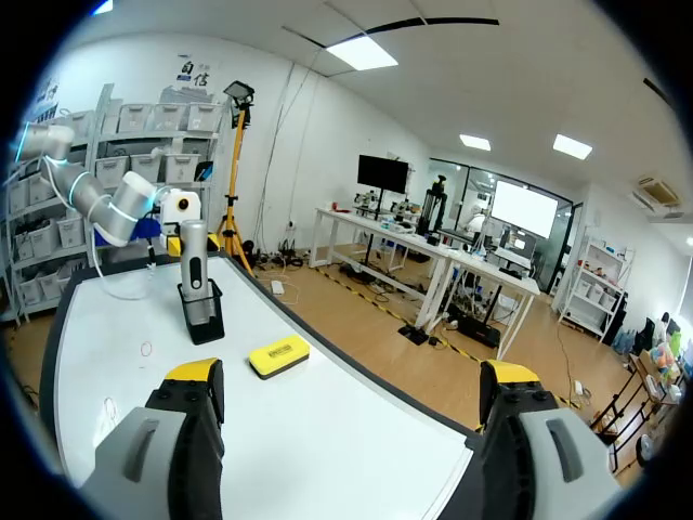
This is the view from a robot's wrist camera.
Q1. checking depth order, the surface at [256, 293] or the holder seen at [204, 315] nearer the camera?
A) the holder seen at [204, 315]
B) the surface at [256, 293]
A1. A

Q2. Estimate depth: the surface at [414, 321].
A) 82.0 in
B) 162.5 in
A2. A

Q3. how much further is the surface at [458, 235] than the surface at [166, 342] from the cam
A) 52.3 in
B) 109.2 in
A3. B

